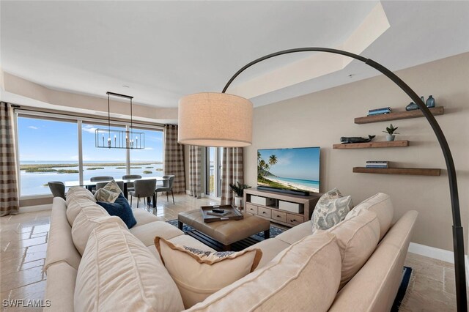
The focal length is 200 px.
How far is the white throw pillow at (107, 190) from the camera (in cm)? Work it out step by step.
Endpoints: (97, 201), (119, 186)
Physical span ≈ 29.4 cm
Span in pixels = sqrt((119 - 97)^2 + (201 - 186)^2) = 27 px
Distance from the camera = focal length * physical span / span in pixels = 200 * 29.4 / 27 = 217.8 cm
